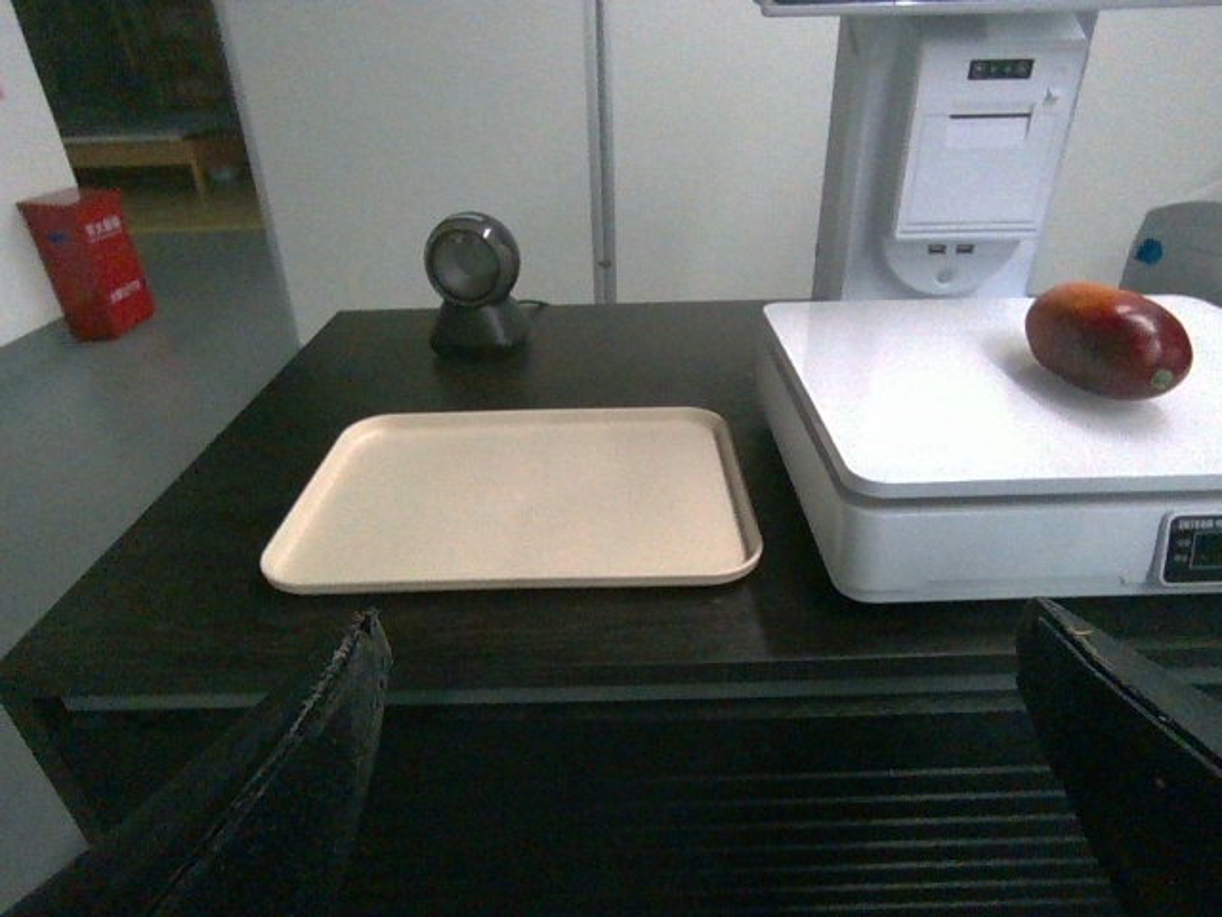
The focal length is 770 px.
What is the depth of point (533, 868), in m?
0.451
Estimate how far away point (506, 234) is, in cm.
74.4
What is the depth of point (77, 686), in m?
0.403
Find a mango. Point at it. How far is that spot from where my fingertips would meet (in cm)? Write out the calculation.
Where the fingertips would meet: pixel (696, 649), depth: about 10.0 cm
Mango: pixel (1110, 341), depth: about 41.9 cm
Forward = object depth - fingertip depth = 41.9 - 10.0 = 31.9 cm
Right of the fingertips: about 25.5 cm
Down from the fingertips: about -9.6 cm
Distance = sqrt(forward^2 + right^2 + down^2) = sqrt(31.9^2 + 25.5^2 + (-9.6)^2) = 42.0 cm
